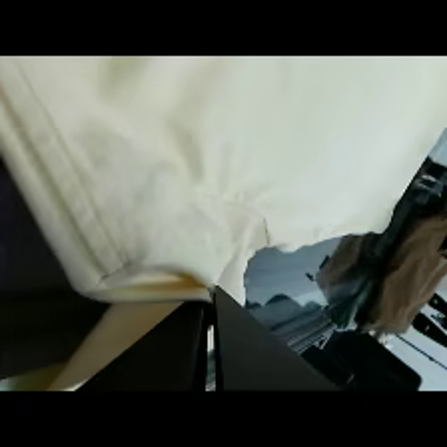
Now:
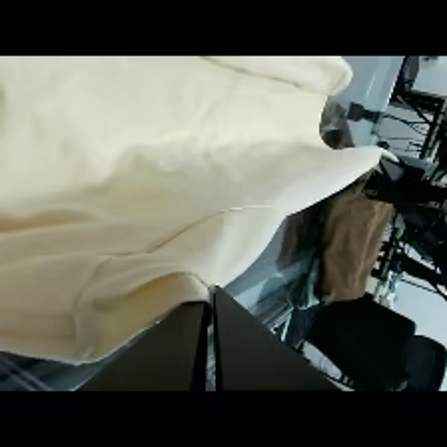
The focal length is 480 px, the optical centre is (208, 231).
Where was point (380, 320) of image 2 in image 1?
[384, 366]
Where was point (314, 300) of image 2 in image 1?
[353, 324]
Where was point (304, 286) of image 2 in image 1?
[348, 307]
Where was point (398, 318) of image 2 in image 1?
[403, 369]
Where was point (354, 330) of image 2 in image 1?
[354, 369]
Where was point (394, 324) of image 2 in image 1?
[397, 374]
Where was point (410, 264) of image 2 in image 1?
[419, 318]
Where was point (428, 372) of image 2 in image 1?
out of view
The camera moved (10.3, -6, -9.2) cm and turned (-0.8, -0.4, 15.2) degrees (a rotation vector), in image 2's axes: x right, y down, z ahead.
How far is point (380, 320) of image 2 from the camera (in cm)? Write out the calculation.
Same point in image 1: (384, 366)
Lens distortion: small
Without the rotation = (384, 366) rotated by (0.8, 0.4, -15.2) degrees = (416, 308)
Parallax in x = 416 − 380 = 36 px
Pixels from centre = 416 − 208 = 208 px
Depth = (focal length × move right − pixels from centre × move ahead) ÷ parallax = (480 × 10.3 − 208 × (-9.2)) ÷ 36 = (4944 − (-1913.6)) ÷ 36 = 6857.6 ÷ 36 = 190.5 cm
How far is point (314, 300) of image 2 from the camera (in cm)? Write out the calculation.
Same point in image 1: (353, 324)
Lens distortion: small
Without the rotation = (353, 324) rotated by (0.8, 0.4, -15.2) degrees = (375, 276)
Parallax in x = 375 − 314 = 61 px
Pixels from centre = 375 − 208 = 167 px
Depth = (focal length × move right − pixels from centre × move ahead) ÷ parallax = (480 × 10.3 − 167 × (-9.2)) ÷ 61 = (4944 − (-1536.4)) ÷ 61 = 6480.4 ÷ 61 = 106.2 cm
